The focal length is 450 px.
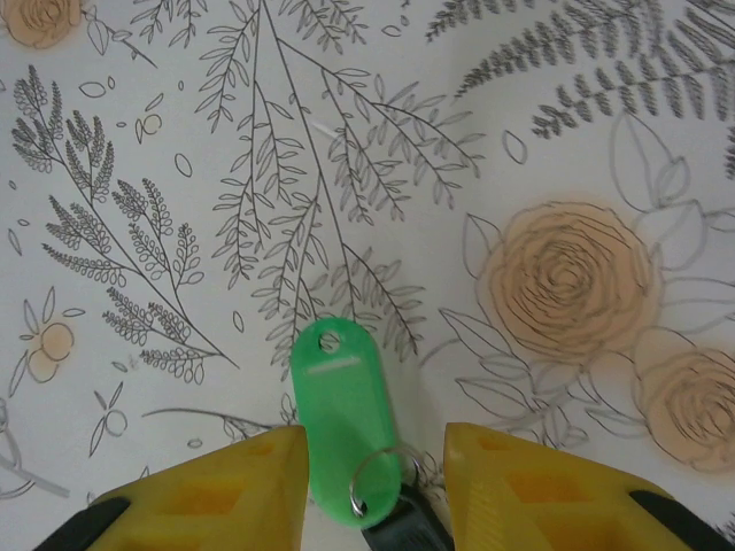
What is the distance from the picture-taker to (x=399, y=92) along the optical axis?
119 mm

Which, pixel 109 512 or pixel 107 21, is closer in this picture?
pixel 109 512

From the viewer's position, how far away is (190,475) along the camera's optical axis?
7.0 centimetres

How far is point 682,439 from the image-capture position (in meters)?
0.101

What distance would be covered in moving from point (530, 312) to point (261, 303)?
0.068 meters

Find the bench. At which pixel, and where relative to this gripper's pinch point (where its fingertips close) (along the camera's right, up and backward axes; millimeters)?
[574,138], offset (50, 70, -18)

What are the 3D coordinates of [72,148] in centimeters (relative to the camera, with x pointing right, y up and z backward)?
(-8.9, 3.8, -13.2)

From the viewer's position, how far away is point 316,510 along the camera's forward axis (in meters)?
0.111

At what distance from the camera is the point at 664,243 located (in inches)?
4.16

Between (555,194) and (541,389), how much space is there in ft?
0.157

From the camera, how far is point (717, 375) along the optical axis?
10.1cm

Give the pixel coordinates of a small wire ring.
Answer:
[370, 480]

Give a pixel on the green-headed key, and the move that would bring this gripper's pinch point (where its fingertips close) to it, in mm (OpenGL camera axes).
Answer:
(342, 402), offset (-8, 6, -12)

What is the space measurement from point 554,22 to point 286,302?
10.1 cm

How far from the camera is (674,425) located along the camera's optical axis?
10.1 cm

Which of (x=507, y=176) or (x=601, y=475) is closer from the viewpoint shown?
(x=601, y=475)

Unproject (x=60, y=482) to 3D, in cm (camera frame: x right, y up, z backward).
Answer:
(-8.5, -5.7, -12.1)

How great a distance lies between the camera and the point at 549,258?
109 millimetres

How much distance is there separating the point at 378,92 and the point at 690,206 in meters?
0.082
